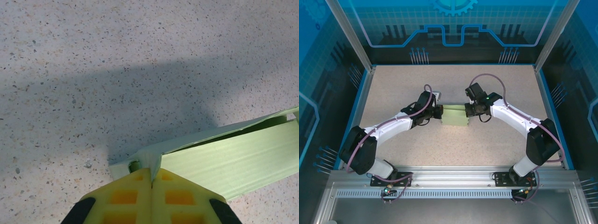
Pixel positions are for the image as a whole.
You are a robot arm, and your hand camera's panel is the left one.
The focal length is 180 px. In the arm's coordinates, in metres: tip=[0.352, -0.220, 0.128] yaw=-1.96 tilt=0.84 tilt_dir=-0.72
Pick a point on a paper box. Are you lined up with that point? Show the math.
Paper box: pixel (233, 163)
Spot straight below the gripper: (121, 174)
Error right in the image ~ 0.067 m
Error up in the image ~ 0.009 m
Image right, in the arm's axes = (cos(yaw), sin(yaw)) = (cos(-1.96), sin(-1.96)) = (-0.379, -0.925)
Image up, in the arm's axes = (-sin(yaw), cos(yaw)) = (0.925, -0.379)
Move = error right * image right + error up * image up = 0.067 * (-0.379, -0.925) + 0.009 * (0.925, -0.379) = (-0.017, -0.065) m
New position = tip + move = (0.352, -0.220) + (-0.017, -0.065) = (0.335, -0.285) m
Length of the move = sqrt((-0.017)**2 + (-0.065)**2) = 0.067 m
Lined up (within 0.02 m)? 0.067 >= 0.02, so no
